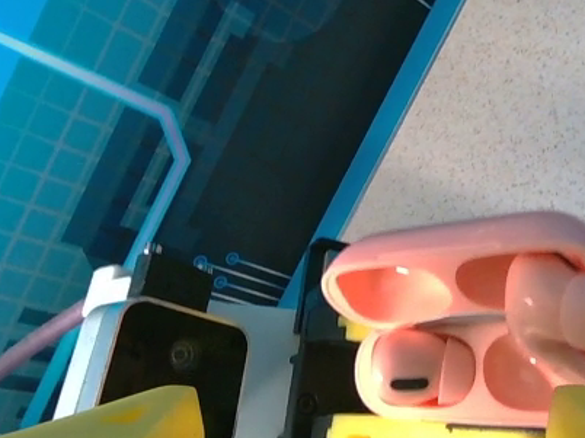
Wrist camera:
(1) If the gripper wants to line up with the pink earbud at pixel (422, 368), which way should it move laterally?
Solution: right
(2) Would shifting the pink case at pixel (494, 312) to the right be the way to align it with the stationary gripper?
Solution: nope
